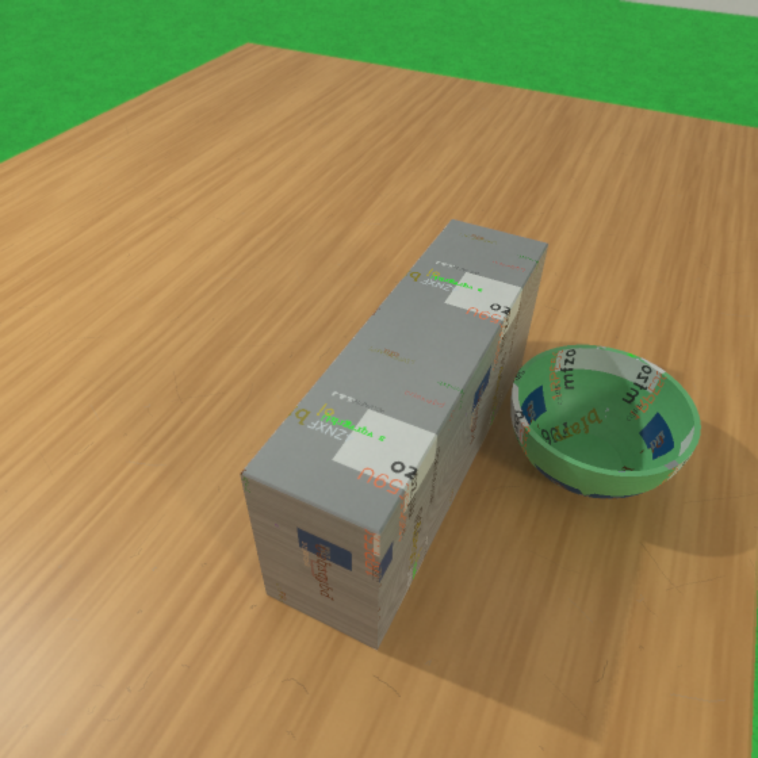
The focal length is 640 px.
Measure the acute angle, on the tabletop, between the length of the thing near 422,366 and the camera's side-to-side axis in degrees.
63
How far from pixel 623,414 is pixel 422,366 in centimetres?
13.5
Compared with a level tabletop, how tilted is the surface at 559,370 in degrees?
76
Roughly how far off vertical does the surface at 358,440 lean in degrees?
90
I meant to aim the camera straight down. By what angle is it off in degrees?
47
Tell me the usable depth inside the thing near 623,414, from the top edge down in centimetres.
4.0
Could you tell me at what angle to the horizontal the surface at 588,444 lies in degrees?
0
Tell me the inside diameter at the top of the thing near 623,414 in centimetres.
7.8
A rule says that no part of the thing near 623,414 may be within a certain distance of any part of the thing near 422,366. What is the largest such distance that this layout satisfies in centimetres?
0.8
